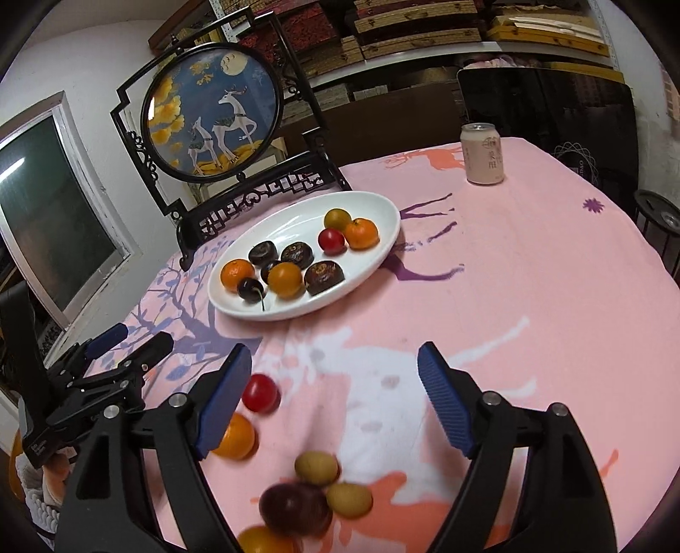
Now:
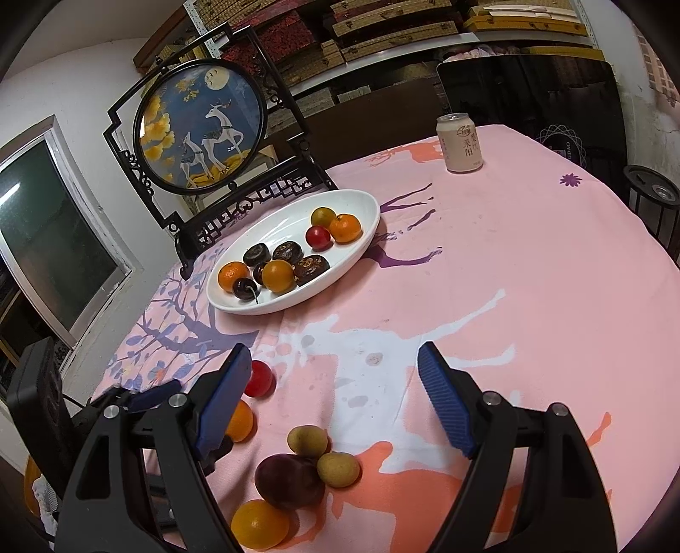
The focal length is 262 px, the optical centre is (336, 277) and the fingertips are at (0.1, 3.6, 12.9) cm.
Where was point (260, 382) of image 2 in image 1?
[264, 396]
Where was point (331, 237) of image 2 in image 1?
[345, 241]
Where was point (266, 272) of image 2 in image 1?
[273, 275]
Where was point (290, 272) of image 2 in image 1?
[300, 277]
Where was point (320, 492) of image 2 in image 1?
[327, 520]
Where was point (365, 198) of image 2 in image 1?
[384, 203]
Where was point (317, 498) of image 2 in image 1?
[324, 526]
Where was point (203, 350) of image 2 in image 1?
[201, 352]
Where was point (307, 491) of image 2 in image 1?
[313, 519]
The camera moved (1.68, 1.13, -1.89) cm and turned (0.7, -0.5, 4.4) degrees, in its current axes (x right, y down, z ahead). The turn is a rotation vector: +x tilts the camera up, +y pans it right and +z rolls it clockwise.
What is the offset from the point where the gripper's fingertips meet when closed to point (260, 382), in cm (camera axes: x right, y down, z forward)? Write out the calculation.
In image 1: (264, 396)
Lens distortion: too large to triangulate
Depth by eye ~ 19.7 cm
Right of the camera ~ -6.2 cm
Down from the camera ~ 8.6 cm
Offset = (right, down, depth) - fingertips = (-6.2, 8.6, 19.7) - (0.1, 3.6, 12.9) = (-6.3, 5.0, 6.8) cm
Between the fingers? no
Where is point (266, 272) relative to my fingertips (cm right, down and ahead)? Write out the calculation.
In image 1: (273, 275)
Lens distortion: small
With the camera's turn undone = (273, 275) rotated by (-0.7, 0.5, -4.4) degrees = (276, 283)
Parallax in y = 283 - 272 = 11 px
Pixels from centre = 283 - 277 = 6 px
Depth = (focal length * move down - pixels from centre * move ahead) / parallax = (262 * 1.13 - 6 * (-1.89)) / 11 = (296.06 - (-11.34)) / 11 = 307.4 / 11 = 27.9 cm
Right of the camera ~ -7.6 cm
Down from the camera ~ -0.6 cm
Offset = (right, down, depth) - fingertips = (-7.6, -0.6, 27.9) - (0.1, 3.6, 12.9) = (-7.7, -4.2, 15.0) cm
Between the fingers? no
